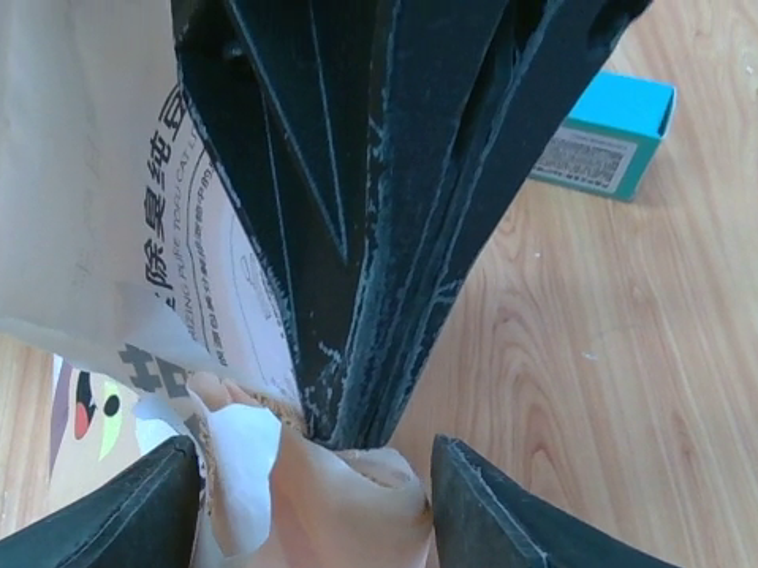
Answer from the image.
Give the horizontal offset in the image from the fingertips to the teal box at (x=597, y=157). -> 0.157m to the right
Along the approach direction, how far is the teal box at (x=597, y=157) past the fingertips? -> 0.239m
